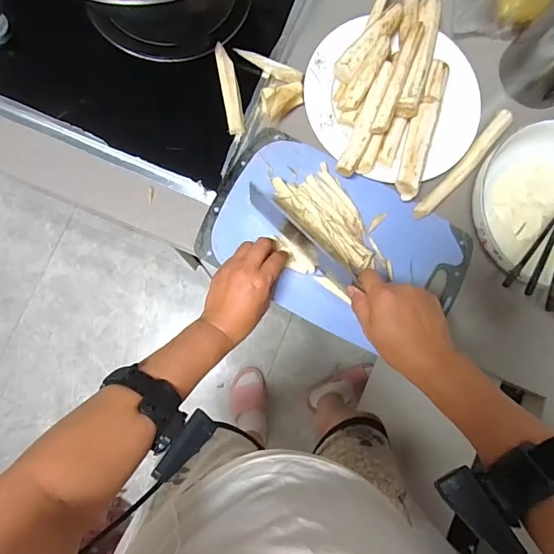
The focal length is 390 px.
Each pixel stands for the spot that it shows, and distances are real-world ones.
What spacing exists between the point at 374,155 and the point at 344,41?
176mm

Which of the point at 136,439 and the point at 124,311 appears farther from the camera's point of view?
the point at 124,311

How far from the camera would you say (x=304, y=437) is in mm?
1257

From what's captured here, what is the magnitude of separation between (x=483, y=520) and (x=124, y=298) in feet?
3.82

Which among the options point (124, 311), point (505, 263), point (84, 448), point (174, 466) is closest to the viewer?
point (84, 448)

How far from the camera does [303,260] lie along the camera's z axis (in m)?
0.52

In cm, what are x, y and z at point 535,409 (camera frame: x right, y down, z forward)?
(35.9, 18.4, 54.5)

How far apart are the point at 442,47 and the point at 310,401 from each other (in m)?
0.98

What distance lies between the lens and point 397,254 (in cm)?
53.7

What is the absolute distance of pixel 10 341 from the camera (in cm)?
122.9

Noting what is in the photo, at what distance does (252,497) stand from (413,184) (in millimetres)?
402

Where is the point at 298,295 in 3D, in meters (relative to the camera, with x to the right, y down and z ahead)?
(0.029, 0.025, 0.526)

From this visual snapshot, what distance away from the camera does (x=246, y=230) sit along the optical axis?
1.714 feet

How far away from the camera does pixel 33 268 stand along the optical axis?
1235mm

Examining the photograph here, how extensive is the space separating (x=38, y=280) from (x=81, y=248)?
0.520 ft

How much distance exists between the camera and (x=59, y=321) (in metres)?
1.23

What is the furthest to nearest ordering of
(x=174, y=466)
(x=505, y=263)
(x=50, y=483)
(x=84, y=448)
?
1. (x=505, y=263)
2. (x=174, y=466)
3. (x=84, y=448)
4. (x=50, y=483)

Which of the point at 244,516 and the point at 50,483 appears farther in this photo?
the point at 244,516

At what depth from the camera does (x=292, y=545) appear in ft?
0.95

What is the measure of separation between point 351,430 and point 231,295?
17.18 inches

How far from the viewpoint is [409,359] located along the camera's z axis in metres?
0.38

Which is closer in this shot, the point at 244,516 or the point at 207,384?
the point at 244,516

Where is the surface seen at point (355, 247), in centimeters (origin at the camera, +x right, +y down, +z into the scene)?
(10.3, -3.9, 51.9)
